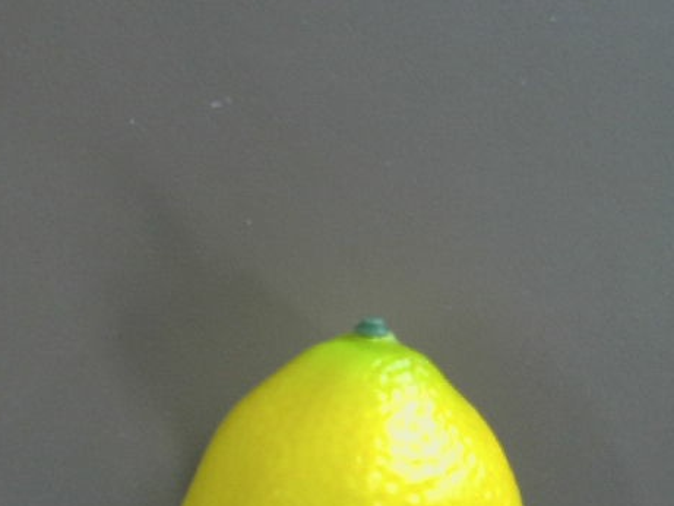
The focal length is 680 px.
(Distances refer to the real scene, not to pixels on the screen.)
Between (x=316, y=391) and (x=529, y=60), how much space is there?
0.295ft

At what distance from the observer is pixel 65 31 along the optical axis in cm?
13.6

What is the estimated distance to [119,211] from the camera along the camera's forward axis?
5.62 inches

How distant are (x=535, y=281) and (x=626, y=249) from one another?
2.4cm

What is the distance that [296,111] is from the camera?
0.146 m

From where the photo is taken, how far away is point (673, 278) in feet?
0.554

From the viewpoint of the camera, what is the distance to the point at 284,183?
14.8cm

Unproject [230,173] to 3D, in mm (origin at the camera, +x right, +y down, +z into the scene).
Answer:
(-23, -17, 146)

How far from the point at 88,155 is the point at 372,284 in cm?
6.7

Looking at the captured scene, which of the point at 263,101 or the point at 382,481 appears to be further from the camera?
the point at 263,101

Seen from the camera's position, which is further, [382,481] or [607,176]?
[607,176]

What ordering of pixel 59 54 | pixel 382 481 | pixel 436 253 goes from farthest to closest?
pixel 436 253 → pixel 59 54 → pixel 382 481

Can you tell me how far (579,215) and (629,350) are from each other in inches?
1.46

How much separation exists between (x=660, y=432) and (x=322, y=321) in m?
0.093

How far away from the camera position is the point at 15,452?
0.479 feet

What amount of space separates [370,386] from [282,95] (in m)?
0.065

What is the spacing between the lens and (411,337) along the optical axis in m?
0.158

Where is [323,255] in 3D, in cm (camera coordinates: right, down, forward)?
(-0.3, 0.0, 15.2)

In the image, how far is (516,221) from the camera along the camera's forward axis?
0.159 m

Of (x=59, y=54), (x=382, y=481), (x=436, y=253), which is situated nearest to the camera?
(x=382, y=481)

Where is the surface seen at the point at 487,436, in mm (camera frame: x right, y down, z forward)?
(28, 34, 127)

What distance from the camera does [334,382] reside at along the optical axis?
119 millimetres

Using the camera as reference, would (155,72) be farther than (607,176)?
No
